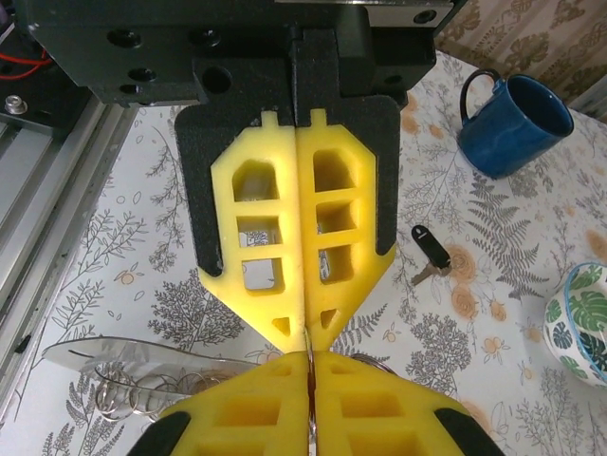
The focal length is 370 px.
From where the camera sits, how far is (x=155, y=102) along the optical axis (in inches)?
4.29

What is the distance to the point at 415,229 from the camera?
0.362 m

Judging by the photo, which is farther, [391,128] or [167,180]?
[167,180]

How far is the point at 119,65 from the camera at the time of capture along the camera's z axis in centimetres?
8.7

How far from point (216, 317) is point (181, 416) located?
0.203 meters

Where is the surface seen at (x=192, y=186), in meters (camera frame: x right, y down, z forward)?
(-0.026, -0.009, 0.084)

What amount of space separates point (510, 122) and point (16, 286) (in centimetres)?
44.6

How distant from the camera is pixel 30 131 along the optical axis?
0.275 meters

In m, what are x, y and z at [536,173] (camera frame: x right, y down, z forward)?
(0.305, -0.072, 0.487)

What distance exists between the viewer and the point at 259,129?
8.5cm

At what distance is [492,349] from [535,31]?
21.42 inches

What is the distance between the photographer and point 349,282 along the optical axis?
99 mm

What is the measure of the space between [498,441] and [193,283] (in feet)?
0.875

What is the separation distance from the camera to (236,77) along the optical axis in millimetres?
84

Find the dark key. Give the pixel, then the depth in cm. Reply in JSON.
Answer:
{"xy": [432, 249], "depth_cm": 35.3}

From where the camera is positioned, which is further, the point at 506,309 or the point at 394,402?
the point at 506,309

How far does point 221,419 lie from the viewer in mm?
64

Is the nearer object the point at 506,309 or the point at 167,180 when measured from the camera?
the point at 167,180

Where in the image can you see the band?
[115,396]

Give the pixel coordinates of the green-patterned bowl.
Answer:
(583, 323)

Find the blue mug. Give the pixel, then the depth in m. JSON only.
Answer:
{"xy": [517, 123], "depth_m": 0.377}
